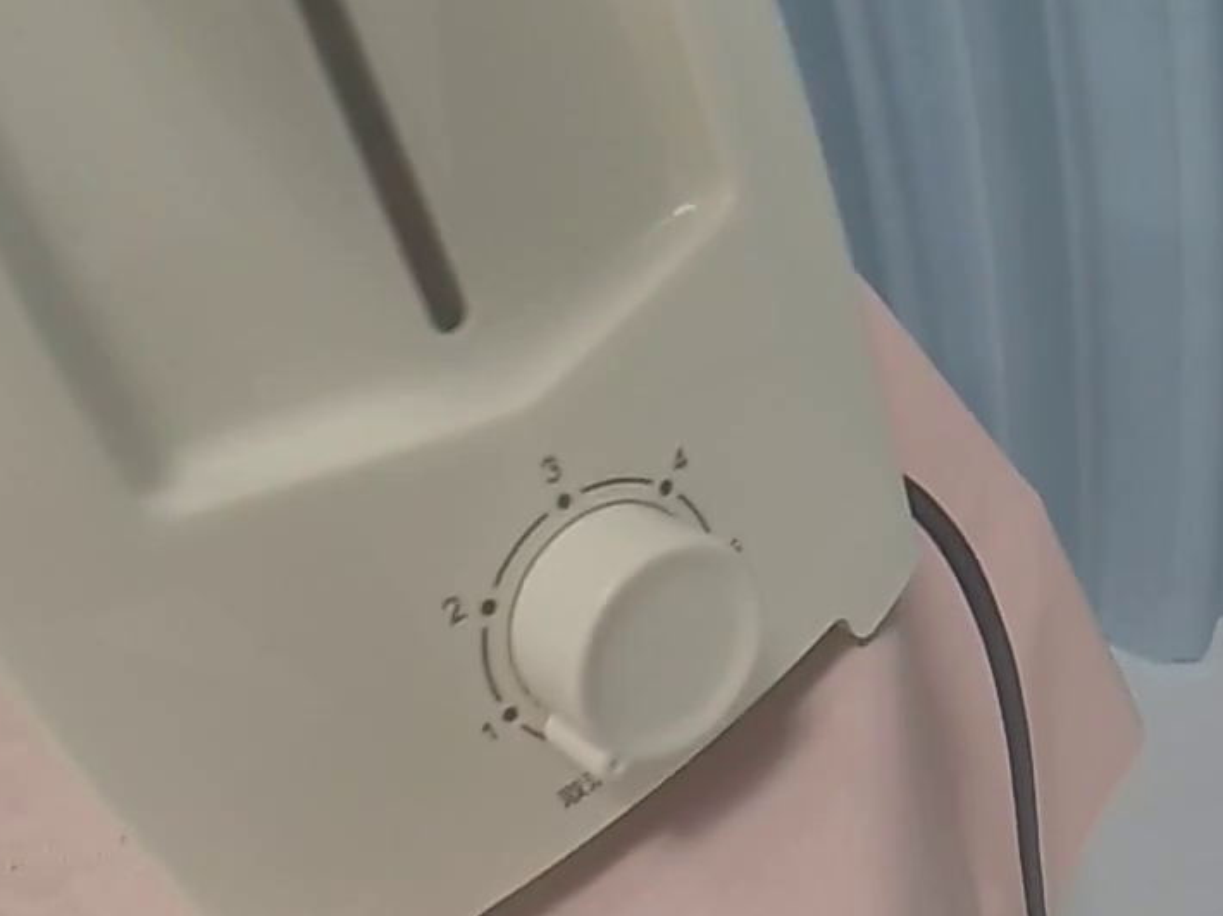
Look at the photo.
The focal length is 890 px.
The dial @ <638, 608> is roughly 2.9 cm across.
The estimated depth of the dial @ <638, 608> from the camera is 9.8 cm.
